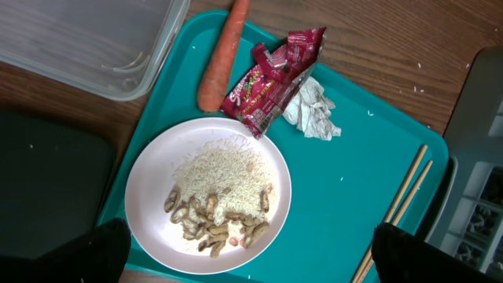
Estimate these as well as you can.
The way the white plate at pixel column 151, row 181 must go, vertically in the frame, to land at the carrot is up.
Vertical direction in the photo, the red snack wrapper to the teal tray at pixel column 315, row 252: down.
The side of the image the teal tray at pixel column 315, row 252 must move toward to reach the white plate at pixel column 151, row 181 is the left.
